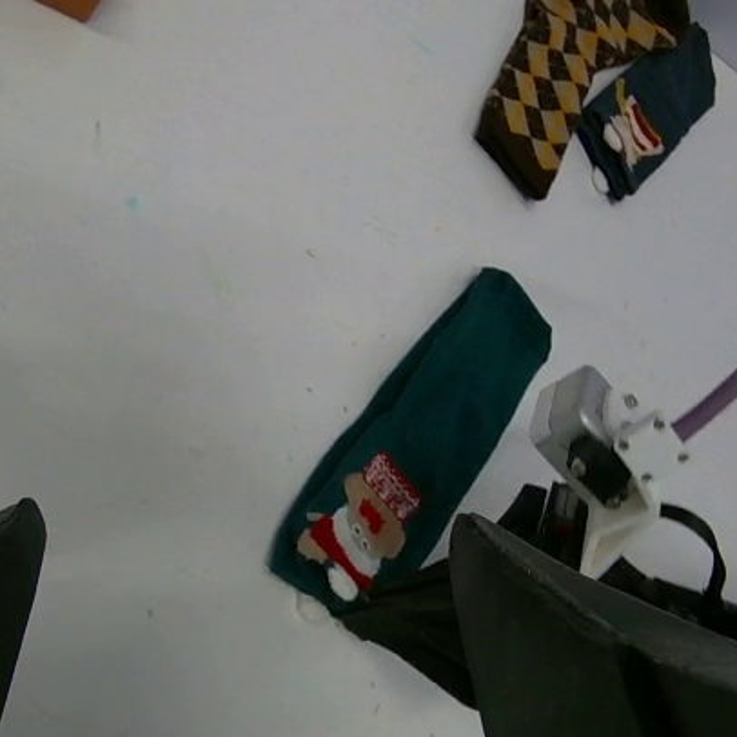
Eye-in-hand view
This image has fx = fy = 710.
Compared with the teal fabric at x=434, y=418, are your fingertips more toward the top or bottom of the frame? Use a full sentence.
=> The fingertips are nearer the bottom of the frame than the teal fabric at x=434, y=418.
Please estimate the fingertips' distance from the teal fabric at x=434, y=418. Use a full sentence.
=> The gap between the jaw tips and the teal fabric at x=434, y=418 is about 28.8 centimeters.
